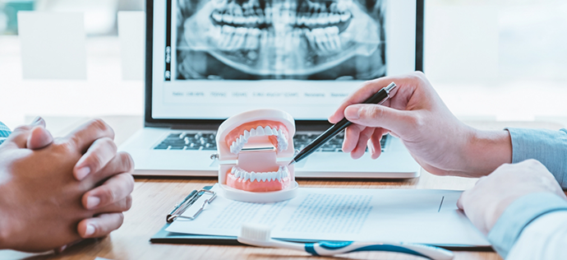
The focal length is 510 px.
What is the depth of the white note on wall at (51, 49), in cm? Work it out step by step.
Edge pixels: (20, 43), (85, 43)
Actual size ≈ 22.4 cm
Apparent size = 85 − 20 = 65 px
Depth = focal length × actual size / apparent size = 510 × 22.4 / 65 = 175.8 cm
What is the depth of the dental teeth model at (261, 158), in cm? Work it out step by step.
Edge pixels: (258, 109), (258, 202)
Actual size ≈ 15.4 cm
Apparent size = 202 − 109 = 93 px
Depth = focal length × actual size / apparent size = 510 × 15.4 / 93 = 84.5 cm
